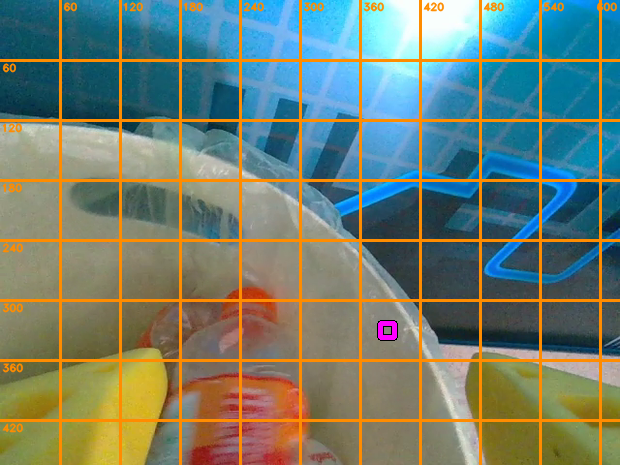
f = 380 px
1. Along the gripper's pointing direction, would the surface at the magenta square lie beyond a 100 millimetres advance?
No.
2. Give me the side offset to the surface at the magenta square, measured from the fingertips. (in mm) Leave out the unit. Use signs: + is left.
-31
